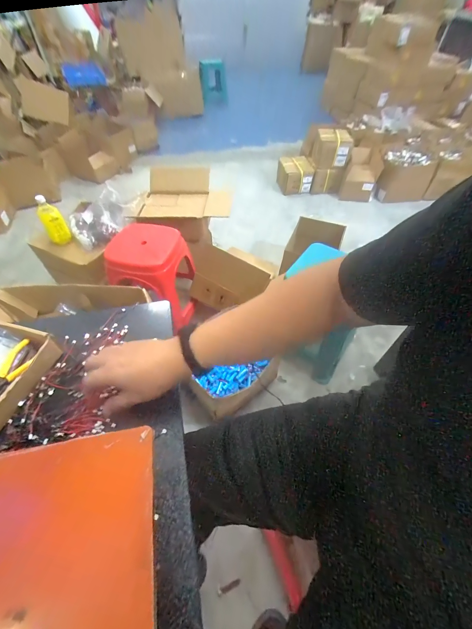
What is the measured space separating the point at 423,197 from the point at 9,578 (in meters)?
2.711

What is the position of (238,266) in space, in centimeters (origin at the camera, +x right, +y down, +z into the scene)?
(1.0, -19.5, 108.3)

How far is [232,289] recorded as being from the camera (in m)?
1.156

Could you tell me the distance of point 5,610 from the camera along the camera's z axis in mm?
183

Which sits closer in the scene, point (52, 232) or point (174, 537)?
point (174, 537)

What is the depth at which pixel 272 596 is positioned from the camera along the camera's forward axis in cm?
76.7

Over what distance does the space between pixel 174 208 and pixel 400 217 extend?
1.831m

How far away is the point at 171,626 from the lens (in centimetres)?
25.2

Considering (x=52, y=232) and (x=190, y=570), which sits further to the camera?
(x=52, y=232)

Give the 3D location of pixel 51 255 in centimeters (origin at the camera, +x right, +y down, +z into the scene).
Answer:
(-79.5, -25.5, 114.0)

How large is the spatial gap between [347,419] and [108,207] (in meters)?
1.201

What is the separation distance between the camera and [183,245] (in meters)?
1.124

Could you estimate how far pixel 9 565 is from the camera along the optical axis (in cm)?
19.7

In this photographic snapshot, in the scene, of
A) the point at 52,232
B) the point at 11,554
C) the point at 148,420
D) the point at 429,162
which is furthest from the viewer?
the point at 429,162

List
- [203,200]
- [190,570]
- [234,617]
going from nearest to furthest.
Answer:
[190,570], [234,617], [203,200]

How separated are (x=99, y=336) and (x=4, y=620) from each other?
337 millimetres

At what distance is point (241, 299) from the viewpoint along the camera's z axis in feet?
3.865

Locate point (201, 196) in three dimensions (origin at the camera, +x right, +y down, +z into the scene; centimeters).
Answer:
(-18.1, -62.4, 139.8)

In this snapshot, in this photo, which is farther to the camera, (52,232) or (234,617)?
(52,232)

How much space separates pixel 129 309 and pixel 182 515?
0.338m

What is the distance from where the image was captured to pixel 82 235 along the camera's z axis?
44.25 inches

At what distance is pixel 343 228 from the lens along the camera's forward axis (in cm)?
141.3

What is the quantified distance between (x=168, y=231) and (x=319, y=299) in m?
0.924
